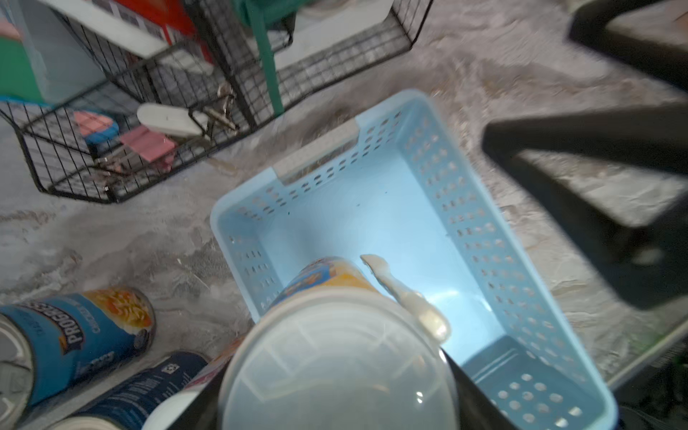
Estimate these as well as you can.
**Which one is less deep in the scene, the point at [472, 209] or the point at [567, 189]?
[A] the point at [567, 189]
[B] the point at [472, 209]**
A

**Distance of the point at [290, 86] from the lens?
[A] 28.9 cm
[B] 104.4 cm
[C] 198.5 cm
[D] 54.9 cm**
A

**I'm trying to figure out if the point at [284, 355] or the point at [174, 182] is closer to the camera. Which?
[A] the point at [174, 182]
[B] the point at [284, 355]**
B

**How far away from the viewer does the point at [395, 237] sit?
[A] 18.9 cm
[B] 40.7 cm
[C] 27.7 cm
[D] 59.7 cm**
C

**Compute the depth of the point at [122, 110] in camera coordinates.
[A] 39.2 cm
[B] 24.4 cm**
B

